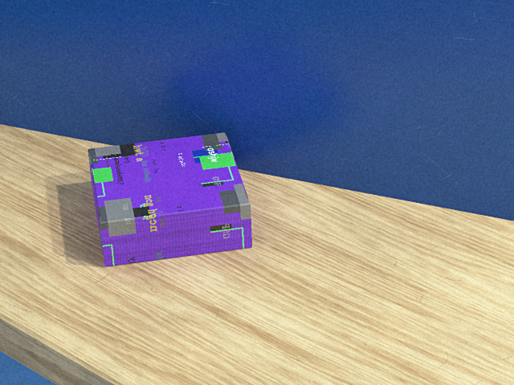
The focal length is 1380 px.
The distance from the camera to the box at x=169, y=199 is 82.5 cm.
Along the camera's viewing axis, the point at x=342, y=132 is 86.8 cm out.
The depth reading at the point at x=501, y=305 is 77.8 cm.
